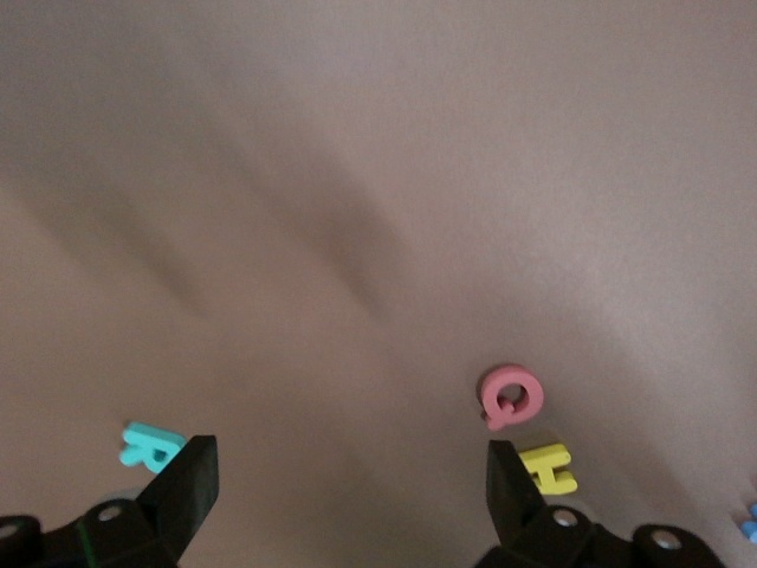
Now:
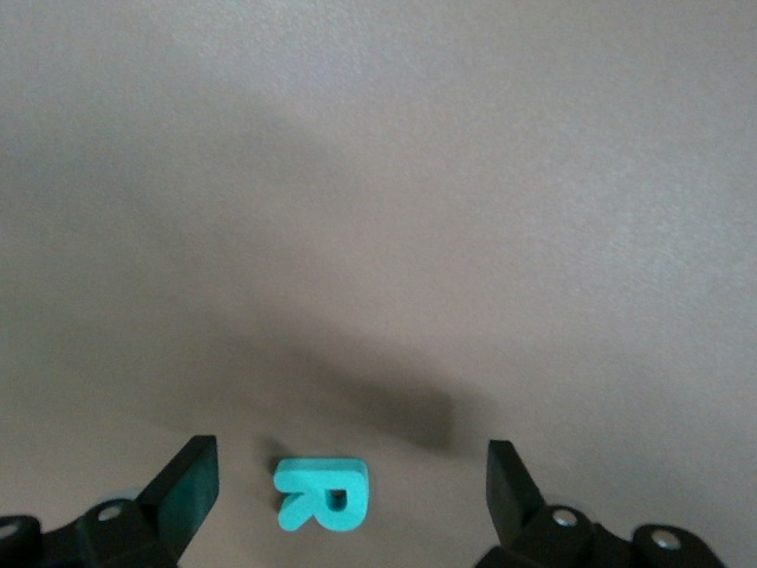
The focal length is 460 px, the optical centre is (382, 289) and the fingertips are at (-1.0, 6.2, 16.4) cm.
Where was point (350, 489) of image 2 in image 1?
[170, 451]
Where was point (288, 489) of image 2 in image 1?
[130, 441]
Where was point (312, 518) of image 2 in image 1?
[142, 462]
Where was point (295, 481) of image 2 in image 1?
[136, 437]
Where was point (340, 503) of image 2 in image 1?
[161, 456]
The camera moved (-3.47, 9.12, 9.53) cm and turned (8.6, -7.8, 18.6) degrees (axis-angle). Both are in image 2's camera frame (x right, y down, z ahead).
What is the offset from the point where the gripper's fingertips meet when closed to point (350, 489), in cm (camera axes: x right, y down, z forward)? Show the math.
In image 1: (170, 451)
Lens distortion: small
With the camera's turn undone = (170, 451) rotated by (-8.6, 7.8, -18.6) degrees = (302, 576)
Shift in y = 576 - 489 = 87 px
Pixels from centre = 576 - 289 = 287 px
Depth = (focal length * move down - pixels from centre * move ahead) / shift = (460 * 9.12 - 287 * 9.53) / 87 = (4195.2 - 2735.11) / 87 = 1460.09 / 87 = 16.8 cm
Right of the camera = (x - centre x) * depth / focal length = (350 - 382) * 16.8 / 460 = -1.2 cm
Down from the camera = (y - centre y) * depth / focal length = (489 - 289) * 16.8 / 460 = 7.3 cm
From the fingertips = (right, down, depth) - fingertips = (-1.2, 7.3, 16.8) - (-1.0, 6.2, 16.4) = (-0.2, 1.1, 0.4) cm
Between the fingers? maybe
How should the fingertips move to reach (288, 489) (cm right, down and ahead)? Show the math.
In image 1: (130, 441)
Lens distortion: small
With the camera's turn undone = (130, 441) rotated by (-8.6, 7.8, -18.6) degrees = (262, 576)
Shift in y = 576 - 489 = 87 px
Pixels from centre = 576 - 289 = 287 px
Depth = (focal length * move down - pixels from centre * move ahead) / shift = (460 * 9.12 - 287 * 9.53) / 87 = (4195.2 - 2735.11) / 87 = 1460.09 / 87 = 16.8 cm
Right of the camera = (x - centre x) * depth / focal length = (288 - 382) * 16.8 / 460 = -3.4 cm
Down from the camera = (y - centre y) * depth / focal length = (489 - 289) * 16.8 / 460 = 7.3 cm
From the fingertips = (right, down, depth) - fingertips = (-3.4, 7.3, 16.8) - (-1.0, 6.2, 16.4) = (-2.4, 1.1, 0.4) cm
Between the fingers? maybe
